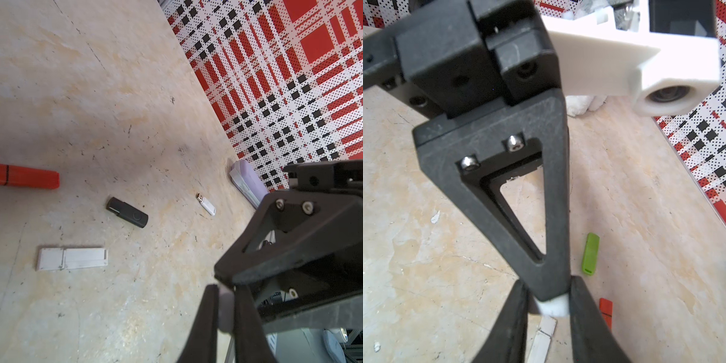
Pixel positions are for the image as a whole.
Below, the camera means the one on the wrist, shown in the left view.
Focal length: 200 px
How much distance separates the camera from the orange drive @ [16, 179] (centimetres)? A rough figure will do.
22 cm
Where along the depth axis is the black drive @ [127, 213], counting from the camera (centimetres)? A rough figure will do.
28 cm
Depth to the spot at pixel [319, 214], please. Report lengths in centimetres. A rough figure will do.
10 cm
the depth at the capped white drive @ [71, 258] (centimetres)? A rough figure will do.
23 cm
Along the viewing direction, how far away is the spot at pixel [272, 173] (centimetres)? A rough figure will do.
70 cm
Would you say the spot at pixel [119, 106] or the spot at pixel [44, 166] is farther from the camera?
the spot at pixel [119, 106]
